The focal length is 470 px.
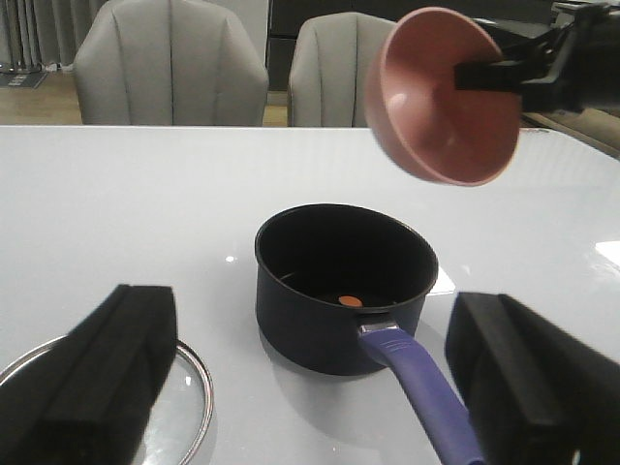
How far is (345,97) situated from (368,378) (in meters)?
1.127

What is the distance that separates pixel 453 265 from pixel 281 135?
464 millimetres

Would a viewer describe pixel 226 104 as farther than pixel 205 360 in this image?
Yes

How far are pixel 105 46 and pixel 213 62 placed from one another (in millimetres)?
271

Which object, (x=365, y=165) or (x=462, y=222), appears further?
(x=365, y=165)

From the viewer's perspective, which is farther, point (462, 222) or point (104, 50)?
point (104, 50)

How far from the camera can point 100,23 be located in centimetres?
118.8

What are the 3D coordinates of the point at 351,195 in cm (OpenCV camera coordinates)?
(6.2, -2.5, 73.5)

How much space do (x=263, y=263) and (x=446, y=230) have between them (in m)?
0.353

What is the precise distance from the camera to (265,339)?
0.448 meters

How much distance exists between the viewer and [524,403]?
0.076 meters

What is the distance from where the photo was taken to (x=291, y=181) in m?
0.752

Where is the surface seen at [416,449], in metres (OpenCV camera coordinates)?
(0.080, 0.182, 0.366)

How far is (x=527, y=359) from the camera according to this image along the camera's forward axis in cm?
8.5

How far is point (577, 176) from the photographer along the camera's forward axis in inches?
35.33

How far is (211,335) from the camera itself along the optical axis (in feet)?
1.463

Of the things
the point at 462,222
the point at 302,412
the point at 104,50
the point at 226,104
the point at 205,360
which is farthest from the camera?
the point at 226,104

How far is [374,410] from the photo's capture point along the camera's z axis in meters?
0.391

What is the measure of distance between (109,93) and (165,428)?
1.038 m

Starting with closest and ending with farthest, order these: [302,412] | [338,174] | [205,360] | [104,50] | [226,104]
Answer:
[302,412] < [205,360] < [338,174] < [104,50] < [226,104]

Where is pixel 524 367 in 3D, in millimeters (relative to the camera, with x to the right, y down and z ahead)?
(37, 27, 83)

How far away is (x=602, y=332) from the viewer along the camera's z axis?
512mm

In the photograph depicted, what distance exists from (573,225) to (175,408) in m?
0.629
